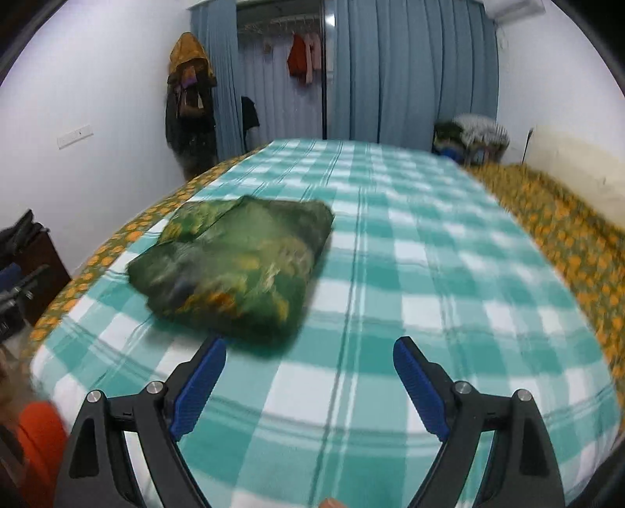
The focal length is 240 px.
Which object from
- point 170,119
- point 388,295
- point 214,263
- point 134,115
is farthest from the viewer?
point 170,119

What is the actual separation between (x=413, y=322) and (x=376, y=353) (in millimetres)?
85

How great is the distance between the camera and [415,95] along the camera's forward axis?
1.57 metres

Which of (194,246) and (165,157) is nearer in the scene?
(194,246)

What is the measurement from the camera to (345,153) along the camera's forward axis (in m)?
1.21

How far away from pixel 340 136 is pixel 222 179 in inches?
65.14

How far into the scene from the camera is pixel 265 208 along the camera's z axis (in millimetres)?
391

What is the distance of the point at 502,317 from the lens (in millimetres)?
326

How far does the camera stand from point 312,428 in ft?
0.72

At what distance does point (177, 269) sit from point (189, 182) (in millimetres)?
821

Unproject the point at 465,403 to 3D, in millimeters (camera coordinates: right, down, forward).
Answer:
(56, 48, 63)

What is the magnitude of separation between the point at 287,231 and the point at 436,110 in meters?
2.24

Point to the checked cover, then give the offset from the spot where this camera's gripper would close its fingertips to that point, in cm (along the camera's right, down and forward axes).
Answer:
(430, 274), offset (23.3, -2.8, 29.7)

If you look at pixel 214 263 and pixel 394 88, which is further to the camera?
pixel 394 88

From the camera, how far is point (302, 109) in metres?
3.11

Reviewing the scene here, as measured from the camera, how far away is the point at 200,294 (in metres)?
0.26

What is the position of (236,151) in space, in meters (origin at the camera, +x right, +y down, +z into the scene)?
(-0.824, -1.343, 2.420)

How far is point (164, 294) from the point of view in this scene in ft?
0.85
